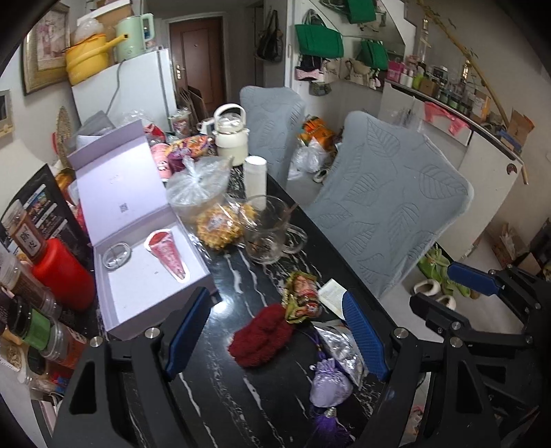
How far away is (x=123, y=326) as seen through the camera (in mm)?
258

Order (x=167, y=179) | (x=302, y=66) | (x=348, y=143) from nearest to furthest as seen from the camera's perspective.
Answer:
(x=167, y=179) < (x=348, y=143) < (x=302, y=66)

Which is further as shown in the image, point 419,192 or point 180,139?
point 180,139

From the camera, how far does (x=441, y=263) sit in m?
1.201

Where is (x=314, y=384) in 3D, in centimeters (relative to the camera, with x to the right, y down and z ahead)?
(5.6, 21.3, 23.8)

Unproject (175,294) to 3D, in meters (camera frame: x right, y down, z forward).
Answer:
(-0.158, 0.098, 0.301)

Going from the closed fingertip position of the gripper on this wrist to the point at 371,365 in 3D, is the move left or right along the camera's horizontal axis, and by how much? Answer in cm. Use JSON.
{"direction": "right", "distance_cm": 3.9}

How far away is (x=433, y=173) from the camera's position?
15.99 inches

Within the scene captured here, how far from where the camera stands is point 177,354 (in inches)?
2.62

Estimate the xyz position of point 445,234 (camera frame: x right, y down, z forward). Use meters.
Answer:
(1.290, 0.007, 1.210)

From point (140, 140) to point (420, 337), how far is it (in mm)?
1541

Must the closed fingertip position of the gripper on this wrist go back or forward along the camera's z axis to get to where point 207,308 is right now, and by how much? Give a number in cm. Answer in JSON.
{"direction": "back", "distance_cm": 2.5}

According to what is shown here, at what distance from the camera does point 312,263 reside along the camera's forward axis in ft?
1.353

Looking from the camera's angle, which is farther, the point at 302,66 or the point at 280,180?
the point at 302,66

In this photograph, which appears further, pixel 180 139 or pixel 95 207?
pixel 180 139

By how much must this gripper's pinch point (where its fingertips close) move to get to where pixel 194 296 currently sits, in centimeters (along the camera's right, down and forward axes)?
(-4.1, -0.2, -3.0)

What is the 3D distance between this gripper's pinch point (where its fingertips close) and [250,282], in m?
0.261

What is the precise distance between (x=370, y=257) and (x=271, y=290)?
0.346 meters

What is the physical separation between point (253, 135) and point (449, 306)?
145.8 cm

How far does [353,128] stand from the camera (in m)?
0.557

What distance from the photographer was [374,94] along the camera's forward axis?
1.542 m

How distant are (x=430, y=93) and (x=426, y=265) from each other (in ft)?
3.961

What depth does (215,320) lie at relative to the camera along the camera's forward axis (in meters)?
0.330

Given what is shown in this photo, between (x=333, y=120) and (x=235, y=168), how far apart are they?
1919 millimetres

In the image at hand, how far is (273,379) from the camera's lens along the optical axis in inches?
10.49

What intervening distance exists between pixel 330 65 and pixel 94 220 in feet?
7.015

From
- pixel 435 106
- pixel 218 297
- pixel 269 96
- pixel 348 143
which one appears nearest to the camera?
pixel 218 297
